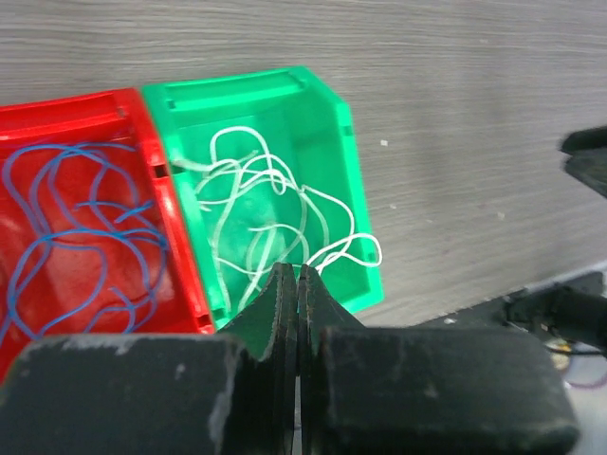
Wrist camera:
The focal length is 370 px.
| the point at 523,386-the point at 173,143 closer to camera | the point at 523,386 |
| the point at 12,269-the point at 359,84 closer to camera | the point at 12,269 |
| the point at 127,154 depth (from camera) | 25.7 cm |
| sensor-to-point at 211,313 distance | 21.7 cm |
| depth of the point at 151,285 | 27.2 cm |
